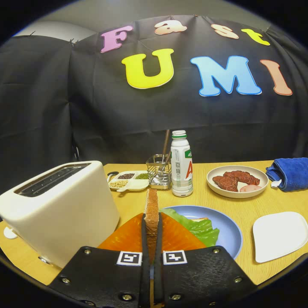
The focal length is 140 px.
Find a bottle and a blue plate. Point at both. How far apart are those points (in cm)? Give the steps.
Bottle: at (181, 164), depth: about 36.9 cm
Blue plate: at (231, 229), depth: about 20.1 cm
Offset across the image: about 15.3 cm
Depth offset = 36.9 - 20.1 = 16.8 cm
Straight-line distance = sqrt(offset across the image^2 + depth offset^2) = sqrt(15.3^2 + 16.8^2) = 22.7 cm
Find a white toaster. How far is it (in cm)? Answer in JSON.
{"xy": [62, 205], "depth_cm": 13.3}
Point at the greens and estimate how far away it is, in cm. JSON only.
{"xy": [201, 227], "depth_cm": 21.9}
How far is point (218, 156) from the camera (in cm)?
67.6
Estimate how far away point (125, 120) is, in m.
0.75
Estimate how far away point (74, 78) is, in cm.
72.9
